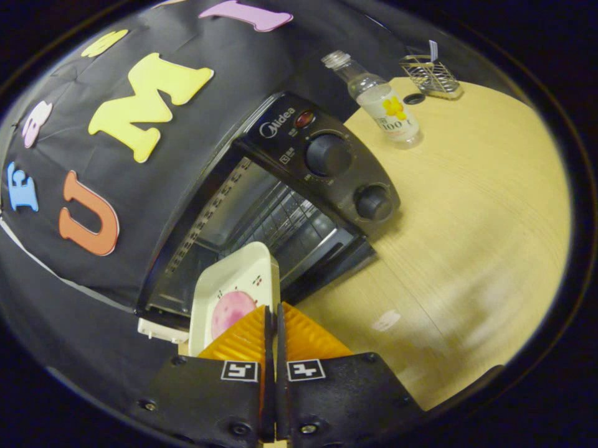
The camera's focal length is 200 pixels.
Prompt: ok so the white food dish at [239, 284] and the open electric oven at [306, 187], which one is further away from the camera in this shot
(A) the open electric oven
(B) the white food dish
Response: B

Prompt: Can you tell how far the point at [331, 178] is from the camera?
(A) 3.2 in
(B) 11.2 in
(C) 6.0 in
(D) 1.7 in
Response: C

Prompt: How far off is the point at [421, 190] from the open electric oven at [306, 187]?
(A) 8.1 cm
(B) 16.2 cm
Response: B

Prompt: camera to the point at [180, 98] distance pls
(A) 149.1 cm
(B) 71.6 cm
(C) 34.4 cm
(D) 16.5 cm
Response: C

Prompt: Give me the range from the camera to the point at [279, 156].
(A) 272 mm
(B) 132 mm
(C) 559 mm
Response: B

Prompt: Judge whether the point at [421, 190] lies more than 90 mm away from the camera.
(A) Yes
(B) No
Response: A

